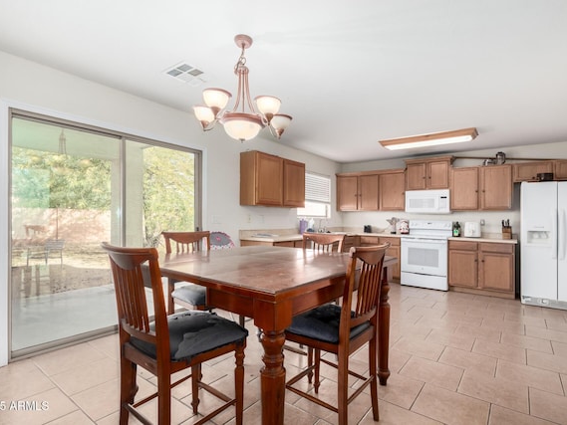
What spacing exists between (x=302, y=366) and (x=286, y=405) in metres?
0.54

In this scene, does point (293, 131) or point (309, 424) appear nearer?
point (309, 424)

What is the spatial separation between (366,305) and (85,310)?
110 inches

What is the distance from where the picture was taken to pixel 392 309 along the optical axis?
3.94m

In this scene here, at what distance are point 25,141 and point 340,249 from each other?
2.80 metres

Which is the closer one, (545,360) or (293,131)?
(545,360)

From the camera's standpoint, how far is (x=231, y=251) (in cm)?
265

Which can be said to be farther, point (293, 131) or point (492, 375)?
point (293, 131)

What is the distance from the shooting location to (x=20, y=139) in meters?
2.64

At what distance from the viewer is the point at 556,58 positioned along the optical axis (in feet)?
7.37

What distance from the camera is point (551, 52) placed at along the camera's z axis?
2167 millimetres

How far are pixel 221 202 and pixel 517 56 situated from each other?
11.1ft

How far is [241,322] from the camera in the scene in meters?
2.51

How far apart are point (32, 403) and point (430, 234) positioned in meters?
5.47

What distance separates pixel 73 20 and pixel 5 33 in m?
0.59

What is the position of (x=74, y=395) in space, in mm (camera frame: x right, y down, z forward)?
(-1358, 1194, 2067)

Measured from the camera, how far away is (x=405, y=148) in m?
4.99

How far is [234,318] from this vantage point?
11.6 feet

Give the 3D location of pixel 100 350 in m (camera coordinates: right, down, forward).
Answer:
(-1.59, 1.20, 2.75)

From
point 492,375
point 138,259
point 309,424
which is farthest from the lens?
point 492,375

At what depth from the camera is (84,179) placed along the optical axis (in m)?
3.03

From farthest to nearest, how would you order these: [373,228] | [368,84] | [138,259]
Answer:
[373,228]
[368,84]
[138,259]

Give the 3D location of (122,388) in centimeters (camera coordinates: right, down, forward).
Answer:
(-82, 90, 161)
